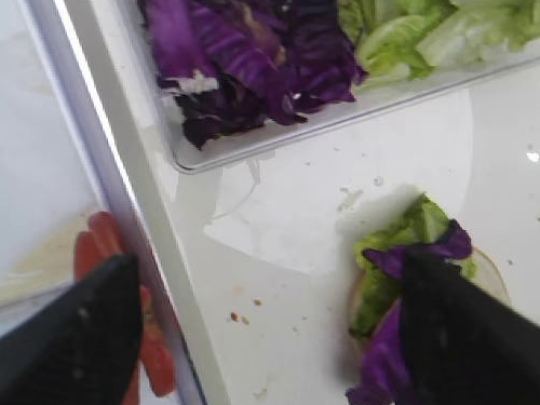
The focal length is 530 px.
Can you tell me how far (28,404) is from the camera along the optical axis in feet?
0.23

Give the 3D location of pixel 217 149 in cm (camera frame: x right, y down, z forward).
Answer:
(-2.7, -2.8, 27.6)

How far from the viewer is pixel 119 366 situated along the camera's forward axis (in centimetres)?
10.6

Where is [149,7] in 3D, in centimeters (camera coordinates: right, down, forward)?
(-5.3, -8.6, 23.0)

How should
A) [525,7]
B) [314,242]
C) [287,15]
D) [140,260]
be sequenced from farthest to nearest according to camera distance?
[314,242] > [140,260] > [287,15] > [525,7]

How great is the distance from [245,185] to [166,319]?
0.08m

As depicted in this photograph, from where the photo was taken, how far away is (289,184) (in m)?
0.29

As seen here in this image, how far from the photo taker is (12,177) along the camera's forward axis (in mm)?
271

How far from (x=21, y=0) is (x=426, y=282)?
0.24m

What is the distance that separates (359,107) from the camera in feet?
0.91

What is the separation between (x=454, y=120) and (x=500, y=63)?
0.136 feet

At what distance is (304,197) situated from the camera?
289 mm

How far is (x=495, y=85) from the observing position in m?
0.29

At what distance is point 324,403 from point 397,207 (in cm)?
12.4

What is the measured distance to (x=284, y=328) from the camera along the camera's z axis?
30.7 centimetres

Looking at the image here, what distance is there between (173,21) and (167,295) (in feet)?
0.44

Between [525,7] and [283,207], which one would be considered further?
[283,207]

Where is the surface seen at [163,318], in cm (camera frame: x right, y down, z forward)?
(-5.4, 5.8, 27.4)

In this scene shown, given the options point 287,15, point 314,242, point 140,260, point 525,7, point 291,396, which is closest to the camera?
point 525,7

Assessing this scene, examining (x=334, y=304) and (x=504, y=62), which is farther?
(x=334, y=304)

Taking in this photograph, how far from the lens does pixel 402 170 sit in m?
0.29

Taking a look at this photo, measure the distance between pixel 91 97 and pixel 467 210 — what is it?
8.35 inches
